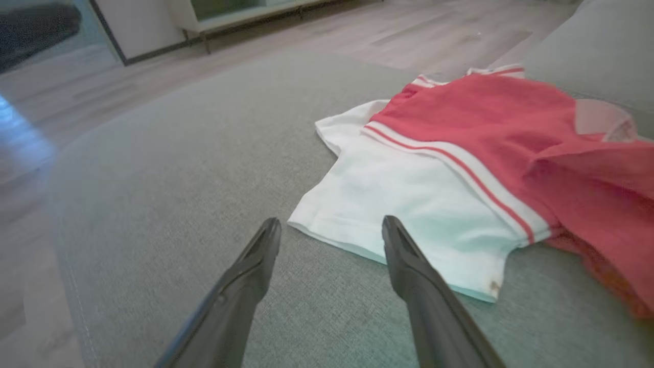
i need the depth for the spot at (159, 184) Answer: Around 228 mm
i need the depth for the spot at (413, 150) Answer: Around 190 mm
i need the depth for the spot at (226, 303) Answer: Around 67 mm
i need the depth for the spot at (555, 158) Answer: Around 130 mm
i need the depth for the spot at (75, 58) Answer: Around 1972 mm
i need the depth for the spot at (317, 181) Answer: Around 201 mm
